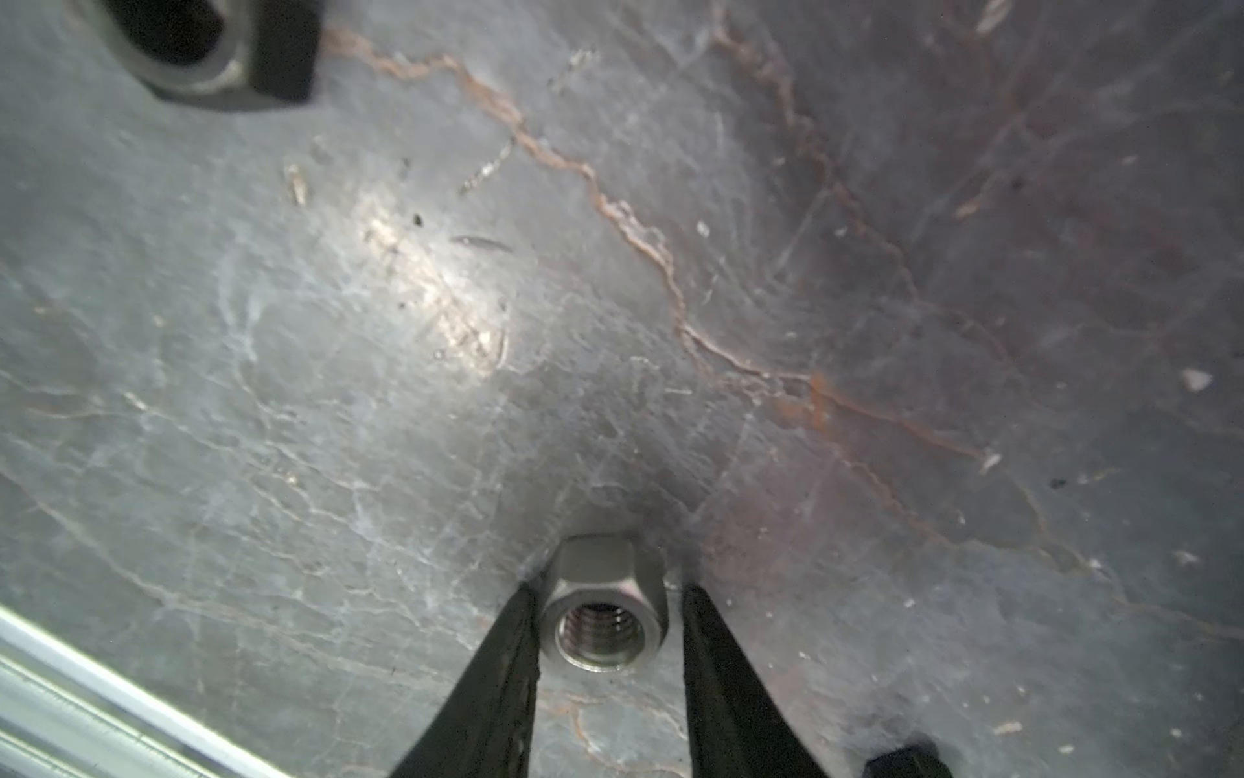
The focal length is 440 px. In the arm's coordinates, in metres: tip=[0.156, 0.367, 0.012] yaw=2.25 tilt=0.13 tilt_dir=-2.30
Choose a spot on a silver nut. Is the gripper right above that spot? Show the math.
Silver nut: pixel (593, 568)
Spot straight below the gripper: (607, 610)
Error right in the image ≈ -0.002 m
Error up in the image ≈ 0.020 m
Image right, in the arm's axes = (cos(yaw), sin(yaw)) = (cos(2.25), sin(2.25)) = (-0.628, 0.778)
Image up, in the arm's axes = (-sin(yaw), cos(yaw)) = (-0.778, -0.628)
Move = error right × image right + error up × image up = -0.002 × (-0.628, 0.778) + 0.020 × (-0.778, -0.628) = (-0.014, -0.014) m
New position = tip + move = (0.156, 0.367) + (-0.014, -0.014) = (0.142, 0.353) m
Length of the move = √((-0.014)² + (-0.014)²) = 0.01980 m
Lined up (within 0.02 m)? 0.01980 < 0.02, so yes
